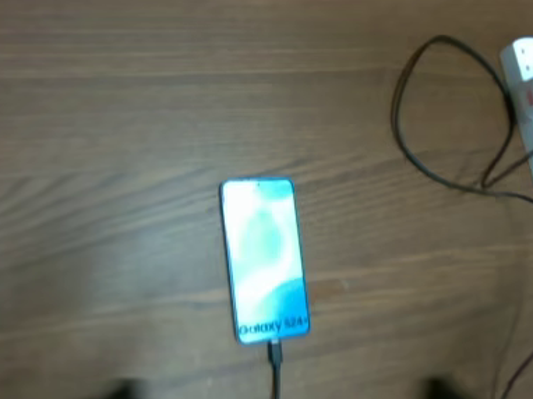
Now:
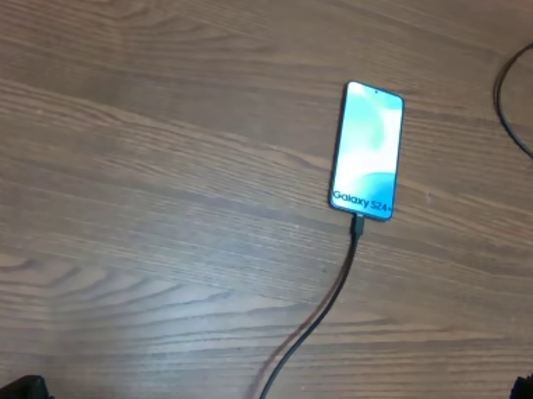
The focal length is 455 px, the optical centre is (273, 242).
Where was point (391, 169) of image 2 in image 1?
[296, 273]
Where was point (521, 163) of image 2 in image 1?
[436, 198]
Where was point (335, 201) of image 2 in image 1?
[243, 338]
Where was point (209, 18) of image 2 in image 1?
[26, 167]
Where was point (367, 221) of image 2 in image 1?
[285, 342]
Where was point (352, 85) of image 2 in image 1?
[227, 186]
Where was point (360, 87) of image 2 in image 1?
[237, 184]
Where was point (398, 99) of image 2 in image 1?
[285, 182]
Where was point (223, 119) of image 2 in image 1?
[86, 293]
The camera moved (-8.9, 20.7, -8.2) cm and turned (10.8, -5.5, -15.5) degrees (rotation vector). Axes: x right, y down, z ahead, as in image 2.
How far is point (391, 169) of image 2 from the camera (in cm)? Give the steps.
Same point in image 1: (296, 273)
Lens distortion: small
Corrected for the turn = (296, 273) rotated by (-10.8, 5.5, 15.5) degrees = (320, 372)
Parallax in y = 372 − 169 = 203 px
Pixels from centre = 372 − 242 = 130 px
Depth = (focal length × move down − pixels from centre × move ahead) / parallax = (455 × 20.7 − 130 × (-8.2)) / 203 = (9418.5 − (-1066)) / 203 = 10484.5 / 203 = 51.6 cm
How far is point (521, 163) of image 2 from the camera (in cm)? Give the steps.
Same point in image 1: (436, 198)
Lens distortion: small
Corrected for the turn = (436, 198) rotated by (-10.8, 5.5, 15.5) degrees = (483, 337)
Parallax in y = 337 − 163 = 174 px
Pixels from centre = 337 − 242 = 95 px
Depth = (focal length × move down − pixels from centre × move ahead) / parallax = (455 × 20.7 − 95 × (-8.2)) / 174 = (9418.5 − (-779)) / 174 = 10197.5 / 174 = 58.6 cm
